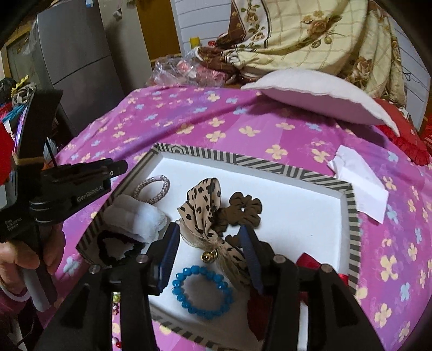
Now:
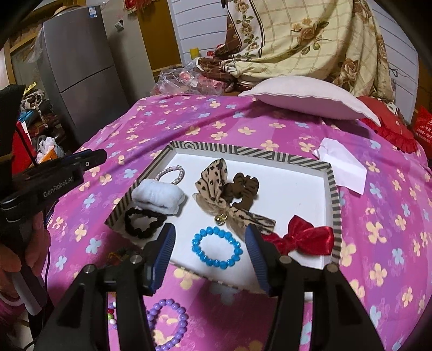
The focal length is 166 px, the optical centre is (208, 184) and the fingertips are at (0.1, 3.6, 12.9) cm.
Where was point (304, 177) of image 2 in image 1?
[318, 198]
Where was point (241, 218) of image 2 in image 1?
[236, 259]
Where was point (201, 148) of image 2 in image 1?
[192, 154]
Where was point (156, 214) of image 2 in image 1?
[132, 241]
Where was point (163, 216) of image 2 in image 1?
[140, 245]
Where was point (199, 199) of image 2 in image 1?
[184, 227]
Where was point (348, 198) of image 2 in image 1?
[366, 227]
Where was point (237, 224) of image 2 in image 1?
[230, 266]
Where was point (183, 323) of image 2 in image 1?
out of view
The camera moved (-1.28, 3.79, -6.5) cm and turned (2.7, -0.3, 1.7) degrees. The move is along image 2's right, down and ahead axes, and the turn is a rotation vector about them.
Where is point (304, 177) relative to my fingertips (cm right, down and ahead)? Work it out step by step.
Same point in image 1: (318, 198)
Lens distortion: too large to triangulate
Depth by eye ≈ 26.5 cm
Right of the camera ≈ 17.5 cm
Down from the camera ≈ -1.3 cm
Offset = (right, down, depth) − fingertips = (17.5, -1.3, 26.5) − (0.1, 3.6, 12.9) = (17.4, -4.9, 13.6) cm
Between the fingers? no
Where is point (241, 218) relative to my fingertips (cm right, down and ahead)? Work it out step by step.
Same point in image 1: (236, 259)
Lens distortion: too large to triangulate
Depth by eye ≈ 21.8 cm
Right of the camera ≈ 4.5 cm
Down from the camera ≈ 4.6 cm
Offset = (right, down, depth) − fingertips = (4.5, 4.6, 21.8) − (0.1, 3.6, 12.9) = (4.4, 1.0, 8.9) cm
Between the fingers? no
